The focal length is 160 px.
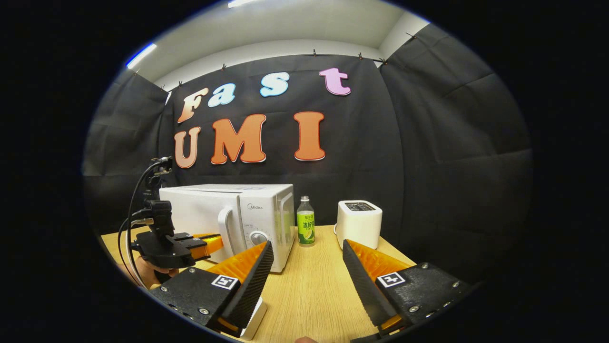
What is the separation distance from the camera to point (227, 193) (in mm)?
314

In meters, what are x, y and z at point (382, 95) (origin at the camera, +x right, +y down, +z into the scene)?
(0.486, -0.572, 0.742)

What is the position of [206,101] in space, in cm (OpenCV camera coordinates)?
(-70.1, -58.6, 76.8)

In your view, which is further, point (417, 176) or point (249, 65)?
point (249, 65)

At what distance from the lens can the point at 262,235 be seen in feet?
0.965

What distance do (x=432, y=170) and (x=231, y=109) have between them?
3.809 ft

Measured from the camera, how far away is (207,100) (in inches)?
30.24

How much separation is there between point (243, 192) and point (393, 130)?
32.98 inches

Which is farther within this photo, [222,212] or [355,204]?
[355,204]

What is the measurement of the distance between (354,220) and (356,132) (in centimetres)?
55.3

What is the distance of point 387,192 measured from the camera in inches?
28.70

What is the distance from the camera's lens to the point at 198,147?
764 millimetres

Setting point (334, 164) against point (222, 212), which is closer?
point (222, 212)

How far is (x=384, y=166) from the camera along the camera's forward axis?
0.734 m

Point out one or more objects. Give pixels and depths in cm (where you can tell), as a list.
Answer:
- white microwave (204, 212): 30.9 cm
- white tray (254, 319)
- table (314, 295)
- green-labelled bottle (305, 227): 48.8 cm
- white toaster (359, 224): 38.4 cm

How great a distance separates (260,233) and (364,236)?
0.288 m

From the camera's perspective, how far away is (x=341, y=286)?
0.248 metres

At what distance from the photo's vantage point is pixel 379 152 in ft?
2.419
